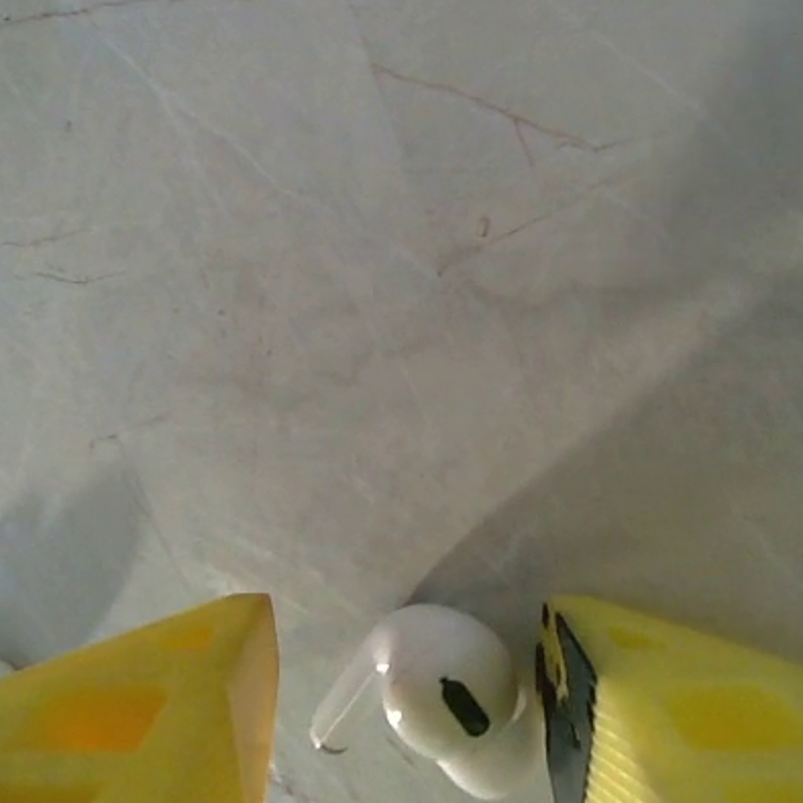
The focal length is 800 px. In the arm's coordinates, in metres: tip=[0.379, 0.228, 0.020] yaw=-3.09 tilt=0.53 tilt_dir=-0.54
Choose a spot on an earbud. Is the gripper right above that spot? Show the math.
Earbud: pixel (439, 669)
Spot straight below the gripper: (408, 636)
Error right in the image ≈ 0.005 m
Error up in the image ≈ -0.003 m
Image right, in the arm's axes = (cos(yaw), sin(yaw)) = (cos(-3.09), sin(-3.09)) = (-0.999, -0.052)
Image up, in the arm's axes = (-sin(yaw), cos(yaw)) = (0.052, -0.999)
Move = error right × image right + error up × image up = 0.005 × (-0.999, -0.052) + (-0.003) × (0.052, -0.999) = (-0.005, 0.003) m
Goal = tip + move = (0.379, 0.228) + (-0.005, 0.003) = (0.374, 0.231) m
Length of the move = √((-0.005)² + 0.003²) = 0.006 m
Lined up (within 0.02 m)? 0.006 < 0.02, so yes
